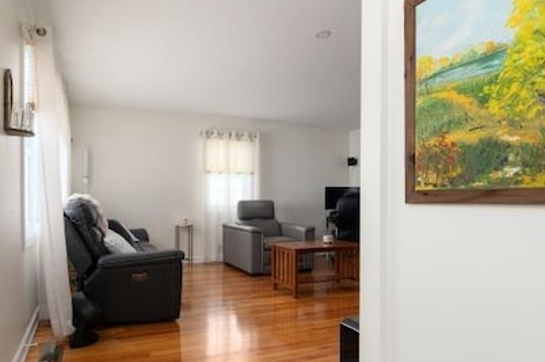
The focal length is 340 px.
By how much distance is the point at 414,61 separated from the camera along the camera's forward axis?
1515mm

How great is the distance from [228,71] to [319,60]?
930 millimetres

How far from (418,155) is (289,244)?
2.49 metres

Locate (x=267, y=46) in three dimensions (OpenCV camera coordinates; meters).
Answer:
(-0.08, -1.20, 3.19)

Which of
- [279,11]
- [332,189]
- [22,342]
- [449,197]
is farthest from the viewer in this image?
[332,189]

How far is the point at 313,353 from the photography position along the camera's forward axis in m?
2.24

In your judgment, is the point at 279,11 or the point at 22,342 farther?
the point at 279,11

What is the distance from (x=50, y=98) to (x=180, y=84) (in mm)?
1954

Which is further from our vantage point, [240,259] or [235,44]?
[240,259]

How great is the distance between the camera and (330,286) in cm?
405

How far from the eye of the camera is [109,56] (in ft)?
10.3

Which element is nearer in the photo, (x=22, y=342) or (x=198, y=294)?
(x=22, y=342)

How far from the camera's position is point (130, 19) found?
2.56 meters

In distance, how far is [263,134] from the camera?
19.8 ft

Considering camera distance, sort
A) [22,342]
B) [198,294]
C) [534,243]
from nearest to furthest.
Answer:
[534,243] → [22,342] → [198,294]

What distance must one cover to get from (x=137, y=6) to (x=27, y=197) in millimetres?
1625

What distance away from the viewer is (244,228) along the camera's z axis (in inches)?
181

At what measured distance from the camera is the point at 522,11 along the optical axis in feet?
4.04

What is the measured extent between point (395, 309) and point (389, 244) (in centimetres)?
28

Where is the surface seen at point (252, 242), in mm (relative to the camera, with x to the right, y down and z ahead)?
(-300, 814, 4442)

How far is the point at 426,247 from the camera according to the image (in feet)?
4.74

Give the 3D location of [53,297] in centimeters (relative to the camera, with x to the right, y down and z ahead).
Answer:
(-149, 79, 205)

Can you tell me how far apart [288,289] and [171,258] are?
1.69m
